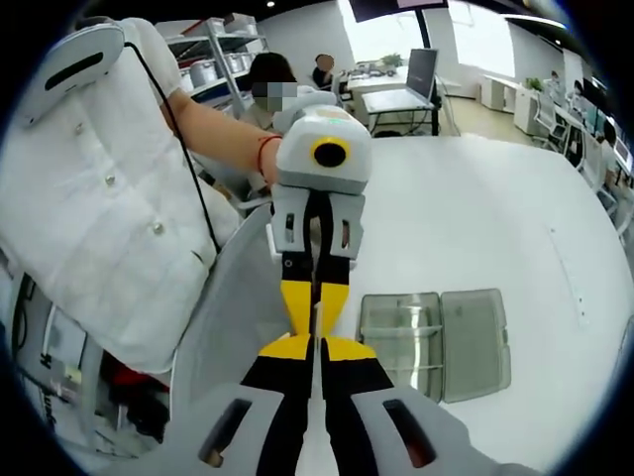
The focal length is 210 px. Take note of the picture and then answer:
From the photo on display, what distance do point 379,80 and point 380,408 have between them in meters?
2.536

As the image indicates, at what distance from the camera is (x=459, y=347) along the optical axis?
21.4cm

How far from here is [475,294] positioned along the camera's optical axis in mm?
247

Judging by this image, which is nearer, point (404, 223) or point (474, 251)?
point (474, 251)

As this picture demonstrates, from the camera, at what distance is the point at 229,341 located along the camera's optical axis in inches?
9.98

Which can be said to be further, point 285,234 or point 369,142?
point 285,234

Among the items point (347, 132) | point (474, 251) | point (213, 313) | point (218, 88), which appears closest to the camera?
point (347, 132)

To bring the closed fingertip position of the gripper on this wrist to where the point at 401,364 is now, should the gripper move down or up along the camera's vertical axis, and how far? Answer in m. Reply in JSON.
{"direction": "down", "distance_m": 0.113}

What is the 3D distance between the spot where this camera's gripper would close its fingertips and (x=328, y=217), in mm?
97

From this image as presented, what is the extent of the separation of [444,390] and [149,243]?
1.239ft

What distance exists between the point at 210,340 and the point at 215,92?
278.6 centimetres

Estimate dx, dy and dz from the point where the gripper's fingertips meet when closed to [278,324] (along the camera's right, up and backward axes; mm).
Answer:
(-66, -69, -188)

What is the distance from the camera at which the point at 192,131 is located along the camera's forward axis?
0.834ft

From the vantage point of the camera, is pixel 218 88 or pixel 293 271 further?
pixel 218 88

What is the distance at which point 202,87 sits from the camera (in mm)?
1210

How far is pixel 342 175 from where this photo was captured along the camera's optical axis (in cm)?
15.3

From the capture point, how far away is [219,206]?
0.284 m

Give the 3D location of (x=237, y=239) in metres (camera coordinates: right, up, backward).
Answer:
(-0.119, 0.005, -0.295)

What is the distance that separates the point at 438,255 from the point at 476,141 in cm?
59.1

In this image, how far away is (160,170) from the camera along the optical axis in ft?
0.631

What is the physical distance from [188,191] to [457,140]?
0.822 metres

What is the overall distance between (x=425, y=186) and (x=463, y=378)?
0.432 meters

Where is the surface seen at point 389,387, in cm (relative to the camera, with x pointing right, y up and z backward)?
(2.5, -5.0, -5.7)

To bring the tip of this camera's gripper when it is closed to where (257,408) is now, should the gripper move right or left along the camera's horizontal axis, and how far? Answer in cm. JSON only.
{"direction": "left", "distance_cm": 2.2}

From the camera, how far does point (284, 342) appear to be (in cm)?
9.4

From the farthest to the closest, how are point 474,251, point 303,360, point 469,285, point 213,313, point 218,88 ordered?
point 218,88 → point 474,251 → point 469,285 → point 213,313 → point 303,360

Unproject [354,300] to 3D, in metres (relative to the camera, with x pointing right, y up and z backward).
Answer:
(0.061, -0.097, -0.338)
